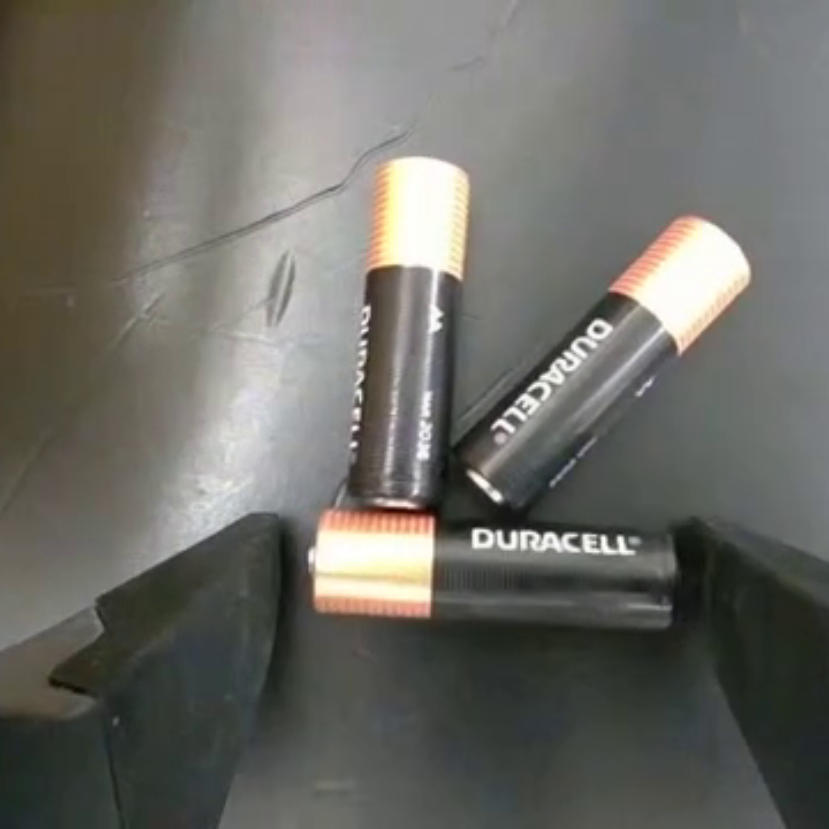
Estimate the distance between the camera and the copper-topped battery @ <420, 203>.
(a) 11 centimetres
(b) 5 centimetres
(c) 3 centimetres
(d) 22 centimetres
(a)
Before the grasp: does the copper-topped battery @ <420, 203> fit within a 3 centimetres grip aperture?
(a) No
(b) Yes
(b)
